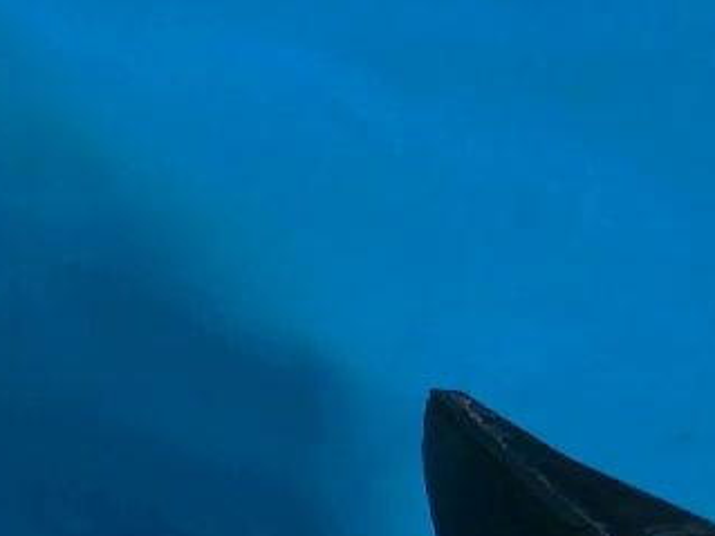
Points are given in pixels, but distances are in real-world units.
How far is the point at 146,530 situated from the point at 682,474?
121 millimetres

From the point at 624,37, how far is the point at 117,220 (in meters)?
0.111

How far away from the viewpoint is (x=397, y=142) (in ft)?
0.609

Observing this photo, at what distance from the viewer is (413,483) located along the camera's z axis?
197mm

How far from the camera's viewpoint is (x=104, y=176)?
0.567 feet

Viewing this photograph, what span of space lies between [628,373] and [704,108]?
0.058 metres

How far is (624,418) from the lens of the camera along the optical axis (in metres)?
0.206

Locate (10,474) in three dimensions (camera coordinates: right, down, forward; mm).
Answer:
(-74, 44, 177)

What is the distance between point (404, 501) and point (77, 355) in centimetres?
7.9

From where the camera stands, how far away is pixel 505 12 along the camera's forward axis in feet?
0.615

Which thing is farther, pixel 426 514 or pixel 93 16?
pixel 426 514

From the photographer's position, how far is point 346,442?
0.192 metres

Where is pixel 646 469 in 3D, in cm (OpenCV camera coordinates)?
(6.4, 4.6, 20.9)

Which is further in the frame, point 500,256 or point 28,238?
point 500,256

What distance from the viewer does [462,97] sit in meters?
0.187

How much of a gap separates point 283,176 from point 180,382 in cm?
4.8

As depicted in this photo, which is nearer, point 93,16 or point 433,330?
point 93,16

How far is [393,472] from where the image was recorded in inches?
7.69

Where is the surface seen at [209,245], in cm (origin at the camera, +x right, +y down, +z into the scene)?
(-3.1, -0.5, 18.0)

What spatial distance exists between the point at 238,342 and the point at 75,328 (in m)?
0.034

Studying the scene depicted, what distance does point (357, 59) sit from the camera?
0.182m
